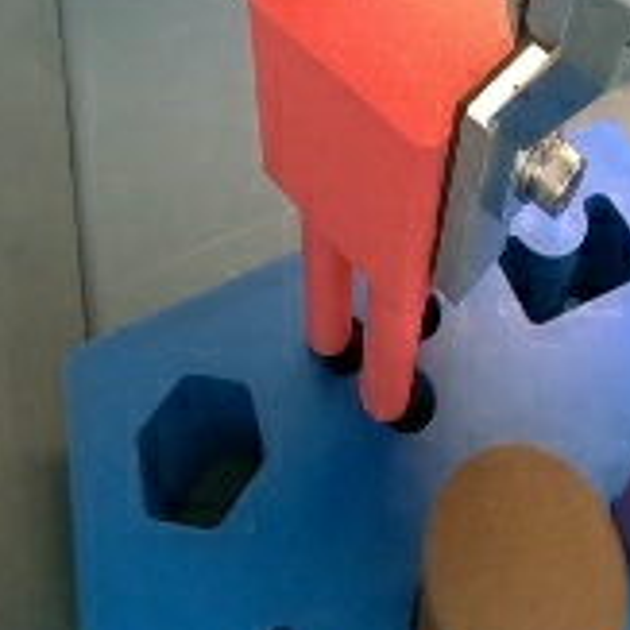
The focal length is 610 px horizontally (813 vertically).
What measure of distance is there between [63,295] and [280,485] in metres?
0.144

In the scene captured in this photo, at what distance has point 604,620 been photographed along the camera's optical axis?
0.383 ft

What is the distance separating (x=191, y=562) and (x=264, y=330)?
0.210ft

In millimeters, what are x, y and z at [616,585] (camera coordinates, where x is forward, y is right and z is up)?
(119, 60, -40)

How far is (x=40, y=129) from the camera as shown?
32.3 cm

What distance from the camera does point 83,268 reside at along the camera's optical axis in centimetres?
30.4

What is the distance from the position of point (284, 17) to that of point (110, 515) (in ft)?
0.422

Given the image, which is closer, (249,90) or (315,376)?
(315,376)

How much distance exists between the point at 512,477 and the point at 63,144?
0.286m

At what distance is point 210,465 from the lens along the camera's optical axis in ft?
0.808

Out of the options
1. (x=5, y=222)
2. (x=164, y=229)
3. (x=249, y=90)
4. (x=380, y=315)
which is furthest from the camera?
(x=249, y=90)

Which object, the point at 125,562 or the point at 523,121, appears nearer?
the point at 523,121

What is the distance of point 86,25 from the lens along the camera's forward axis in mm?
397

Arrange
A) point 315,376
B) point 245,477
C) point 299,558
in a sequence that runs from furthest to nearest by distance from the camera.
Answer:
1. point 245,477
2. point 315,376
3. point 299,558

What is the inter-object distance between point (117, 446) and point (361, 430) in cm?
8.0

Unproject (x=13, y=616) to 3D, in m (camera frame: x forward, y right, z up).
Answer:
(0.197, -0.096, -0.072)

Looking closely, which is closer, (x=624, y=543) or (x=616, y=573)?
(x=616, y=573)

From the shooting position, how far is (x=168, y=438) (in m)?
0.218

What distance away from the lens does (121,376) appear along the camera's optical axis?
8.42 inches

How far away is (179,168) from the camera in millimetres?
329

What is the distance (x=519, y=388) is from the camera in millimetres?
196

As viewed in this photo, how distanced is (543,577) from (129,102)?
0.313m

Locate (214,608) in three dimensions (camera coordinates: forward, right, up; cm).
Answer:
(17.6, -2.9, -6.3)
